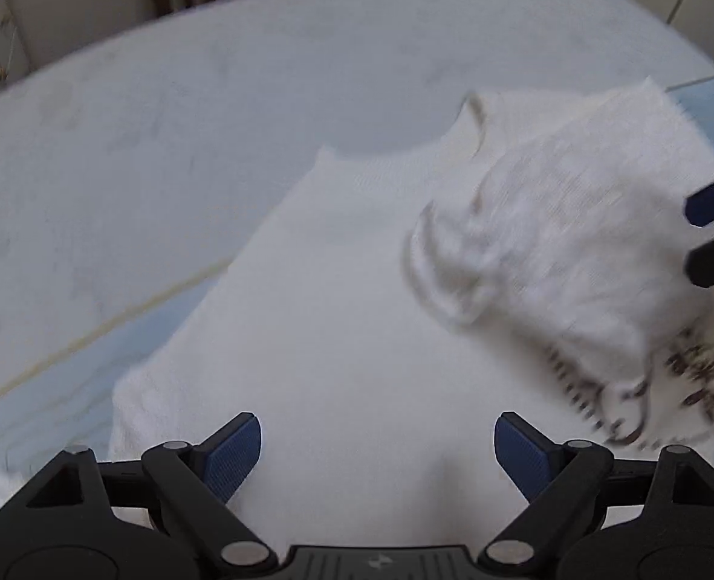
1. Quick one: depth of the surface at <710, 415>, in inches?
I'd say 8.1 inches.
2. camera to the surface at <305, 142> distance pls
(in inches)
11.5 inches from the camera.
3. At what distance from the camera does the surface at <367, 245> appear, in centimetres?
That's 25.5 centimetres.
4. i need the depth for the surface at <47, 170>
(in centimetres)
It's roughly 26.8 centimetres from the lens.
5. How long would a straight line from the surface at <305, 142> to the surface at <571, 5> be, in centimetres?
approx 49.9 centimetres
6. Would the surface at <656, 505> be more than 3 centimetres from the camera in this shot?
Yes.
